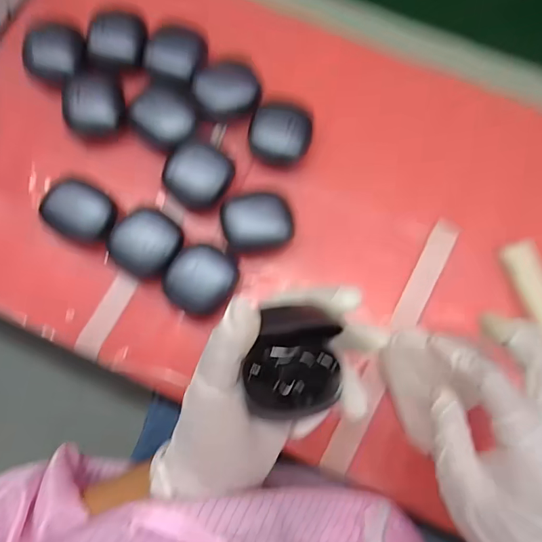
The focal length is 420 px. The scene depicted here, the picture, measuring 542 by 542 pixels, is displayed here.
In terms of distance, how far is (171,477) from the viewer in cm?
21.9

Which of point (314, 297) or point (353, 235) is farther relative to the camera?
point (353, 235)

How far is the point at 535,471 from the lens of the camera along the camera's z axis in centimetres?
21.5

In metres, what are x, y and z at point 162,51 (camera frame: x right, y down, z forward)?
(-0.091, -0.185, 0.351)

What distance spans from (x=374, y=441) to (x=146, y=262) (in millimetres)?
214

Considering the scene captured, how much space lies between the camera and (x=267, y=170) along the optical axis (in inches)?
13.55

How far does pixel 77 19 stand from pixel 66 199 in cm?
16.5

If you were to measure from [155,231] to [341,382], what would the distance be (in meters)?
0.175

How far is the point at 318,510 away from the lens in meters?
0.238

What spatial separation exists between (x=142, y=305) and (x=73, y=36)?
24.0 cm

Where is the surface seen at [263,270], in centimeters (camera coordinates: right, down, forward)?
(-0.6, 0.0, 33.1)

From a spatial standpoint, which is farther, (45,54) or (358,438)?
(45,54)

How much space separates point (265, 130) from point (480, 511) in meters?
0.286

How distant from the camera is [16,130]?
0.349 meters

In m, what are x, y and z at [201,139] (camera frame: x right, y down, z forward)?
(-0.058, -0.110, 0.349)

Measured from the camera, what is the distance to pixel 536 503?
0.703 ft

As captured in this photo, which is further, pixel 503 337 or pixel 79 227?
pixel 79 227

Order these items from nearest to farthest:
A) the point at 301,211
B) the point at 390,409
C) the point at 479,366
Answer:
the point at 479,366 < the point at 390,409 < the point at 301,211

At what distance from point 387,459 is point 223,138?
0.933ft

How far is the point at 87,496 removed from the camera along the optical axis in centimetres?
24.7

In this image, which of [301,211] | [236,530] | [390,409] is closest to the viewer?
[236,530]

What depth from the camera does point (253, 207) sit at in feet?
1.040

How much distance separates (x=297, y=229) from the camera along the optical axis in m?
0.341
